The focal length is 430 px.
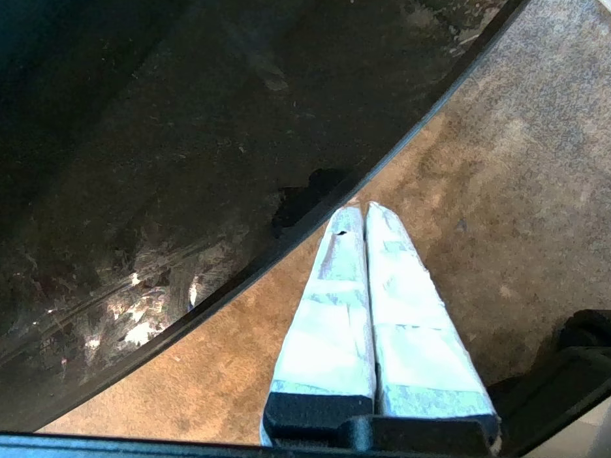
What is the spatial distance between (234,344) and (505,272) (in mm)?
374

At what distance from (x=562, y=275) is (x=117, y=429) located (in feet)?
2.100

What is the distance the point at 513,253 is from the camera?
0.545 meters

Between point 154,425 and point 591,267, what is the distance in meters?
0.627

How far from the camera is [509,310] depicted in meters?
0.549

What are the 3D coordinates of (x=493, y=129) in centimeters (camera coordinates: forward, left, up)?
(53.8, -24.3, 12.9)

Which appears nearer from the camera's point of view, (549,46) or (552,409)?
(552,409)

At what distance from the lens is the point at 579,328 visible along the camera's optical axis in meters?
0.497

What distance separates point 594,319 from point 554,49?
0.341 m

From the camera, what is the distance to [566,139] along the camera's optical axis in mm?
534

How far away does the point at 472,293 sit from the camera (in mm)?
551

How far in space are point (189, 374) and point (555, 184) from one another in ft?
1.795

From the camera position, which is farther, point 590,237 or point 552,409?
point 590,237

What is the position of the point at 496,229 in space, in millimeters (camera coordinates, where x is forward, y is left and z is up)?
(544, -251, -1)

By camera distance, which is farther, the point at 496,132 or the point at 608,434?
the point at 496,132

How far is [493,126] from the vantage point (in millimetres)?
538

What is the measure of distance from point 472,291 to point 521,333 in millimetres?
89

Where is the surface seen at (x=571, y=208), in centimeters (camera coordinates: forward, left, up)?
(53.8, -34.8, 2.7)

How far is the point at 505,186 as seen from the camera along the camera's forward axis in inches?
21.29

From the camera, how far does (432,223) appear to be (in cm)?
54.8

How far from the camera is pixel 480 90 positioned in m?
0.537
